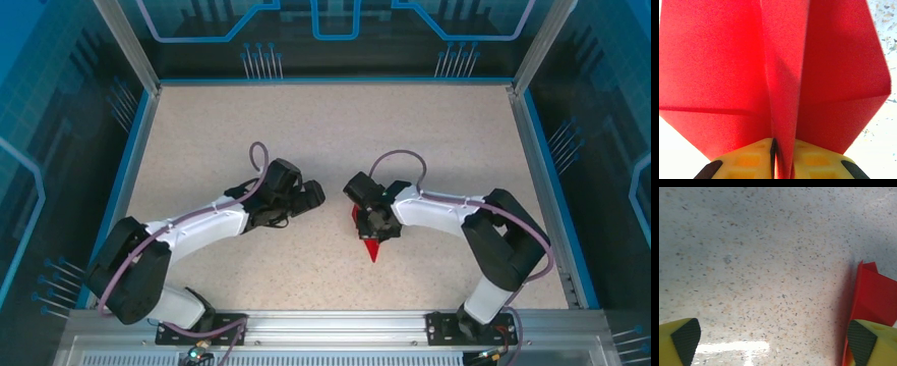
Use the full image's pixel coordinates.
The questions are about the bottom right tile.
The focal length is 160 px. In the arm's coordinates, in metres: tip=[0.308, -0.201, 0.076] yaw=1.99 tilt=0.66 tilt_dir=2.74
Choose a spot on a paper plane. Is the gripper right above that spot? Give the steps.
Paper plane: pixel (875, 294)
Where the gripper would land: (739, 302)
Error right in the image ≈ 0.186 m
Error up in the image ≈ -0.005 m (measured in the arm's xy plane; from this camera angle, the point appears above the landing spot)
Image right, in the arm's axes = (cos(yaw), sin(yaw)) = (cos(1.99), sin(1.99)) = (-0.407, 0.913)
Image up, in the arm's axes = (-sin(yaw), cos(yaw)) = (-0.913, -0.407)
Move = error right * image right + error up * image up = 0.186 * (-0.407, 0.913) + (-0.005) * (-0.913, -0.407) = (-0.071, 0.172) m
Target = tip + move = (0.308, -0.201) + (-0.071, 0.172) = (0.237, -0.029) m
Length of the move = sqrt((-0.071)^2 + 0.172^2) = 0.186 m
Lined up (within 0.02 m)? 0.186 >= 0.02, so no
